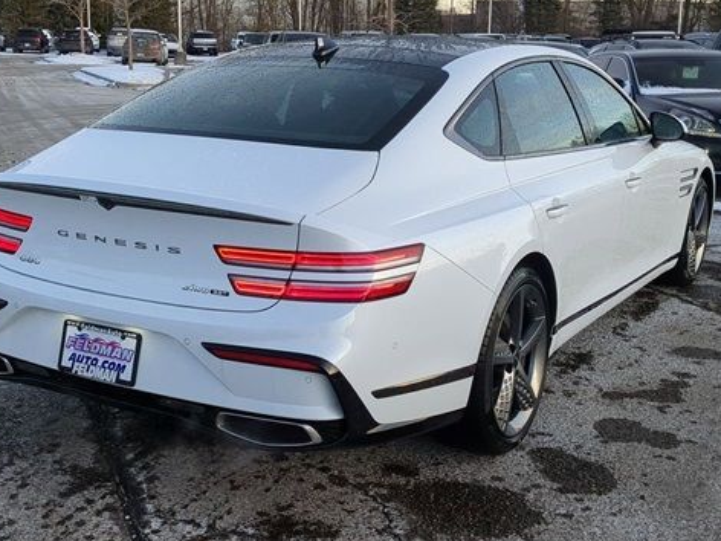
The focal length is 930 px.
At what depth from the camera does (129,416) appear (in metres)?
3.89

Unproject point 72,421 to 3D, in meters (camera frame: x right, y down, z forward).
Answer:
(-1.19, 0.62, 3.82)

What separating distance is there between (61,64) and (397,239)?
3952cm

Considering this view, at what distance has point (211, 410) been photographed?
286 cm

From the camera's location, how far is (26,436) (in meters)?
3.65

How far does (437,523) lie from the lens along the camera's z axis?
10.2 feet

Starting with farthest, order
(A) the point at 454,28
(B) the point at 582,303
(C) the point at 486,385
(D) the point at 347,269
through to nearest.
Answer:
1. (A) the point at 454,28
2. (B) the point at 582,303
3. (C) the point at 486,385
4. (D) the point at 347,269

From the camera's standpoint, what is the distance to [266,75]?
12.9ft

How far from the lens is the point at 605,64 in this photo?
36.7 ft

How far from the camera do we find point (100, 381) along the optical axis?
3.00 metres

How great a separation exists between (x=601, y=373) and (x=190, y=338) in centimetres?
248

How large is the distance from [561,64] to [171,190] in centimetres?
234

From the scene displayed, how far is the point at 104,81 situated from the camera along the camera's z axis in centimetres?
2744

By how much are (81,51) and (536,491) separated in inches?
2025

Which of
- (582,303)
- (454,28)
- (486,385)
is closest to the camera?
(486,385)

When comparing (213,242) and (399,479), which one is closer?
(213,242)

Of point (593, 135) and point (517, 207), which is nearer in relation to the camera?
point (517, 207)

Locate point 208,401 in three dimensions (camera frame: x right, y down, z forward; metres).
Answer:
(-0.47, 0.40, 2.85)

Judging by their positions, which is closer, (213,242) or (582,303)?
(213,242)

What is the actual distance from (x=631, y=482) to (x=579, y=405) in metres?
0.75

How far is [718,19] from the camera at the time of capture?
6326cm

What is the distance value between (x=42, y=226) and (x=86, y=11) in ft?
193

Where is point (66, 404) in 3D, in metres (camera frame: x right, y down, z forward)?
(-1.27, 0.58, 3.97)
